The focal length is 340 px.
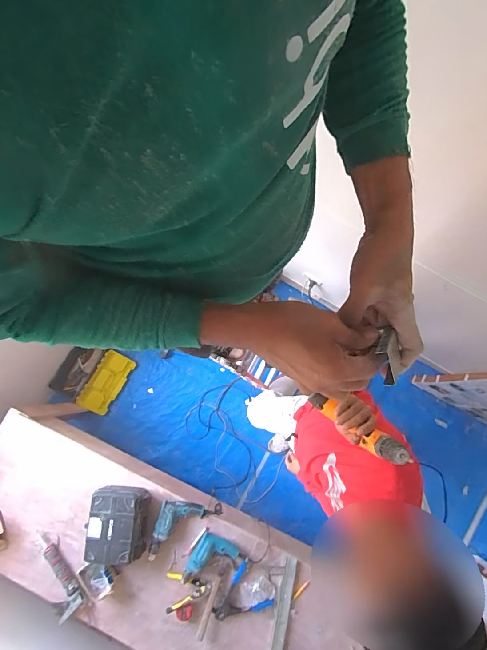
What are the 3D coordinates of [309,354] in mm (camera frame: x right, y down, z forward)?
(63, 28, 327)

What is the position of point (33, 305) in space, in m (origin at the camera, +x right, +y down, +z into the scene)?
(-0.190, -0.017, 0.306)

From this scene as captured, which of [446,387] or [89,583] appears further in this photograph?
[446,387]

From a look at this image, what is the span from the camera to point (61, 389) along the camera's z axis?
7.000 feet

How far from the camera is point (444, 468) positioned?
83.15 inches

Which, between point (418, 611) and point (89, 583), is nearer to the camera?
point (418, 611)

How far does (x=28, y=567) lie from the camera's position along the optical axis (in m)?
1.369

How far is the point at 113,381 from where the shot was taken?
2.156m

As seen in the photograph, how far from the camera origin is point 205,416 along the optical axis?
215.3 cm

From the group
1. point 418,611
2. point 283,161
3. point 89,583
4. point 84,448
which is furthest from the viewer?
point 84,448

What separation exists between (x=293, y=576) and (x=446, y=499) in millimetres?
1224

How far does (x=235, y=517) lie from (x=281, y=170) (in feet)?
5.192

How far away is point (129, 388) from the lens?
2167 mm

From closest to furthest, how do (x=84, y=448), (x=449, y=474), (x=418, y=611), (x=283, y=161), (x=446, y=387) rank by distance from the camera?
(x=283, y=161), (x=418, y=611), (x=84, y=448), (x=446, y=387), (x=449, y=474)

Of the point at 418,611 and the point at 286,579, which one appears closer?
the point at 418,611

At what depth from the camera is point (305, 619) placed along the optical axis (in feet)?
4.410

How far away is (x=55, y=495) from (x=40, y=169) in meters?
1.674

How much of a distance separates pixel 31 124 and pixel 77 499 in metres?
1.677

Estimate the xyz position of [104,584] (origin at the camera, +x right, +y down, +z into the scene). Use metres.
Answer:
(-0.540, 1.009, 1.318)

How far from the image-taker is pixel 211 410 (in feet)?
7.108

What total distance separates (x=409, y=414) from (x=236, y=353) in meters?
1.519

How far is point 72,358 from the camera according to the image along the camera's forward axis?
2.227 metres

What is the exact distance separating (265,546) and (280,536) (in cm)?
9.3
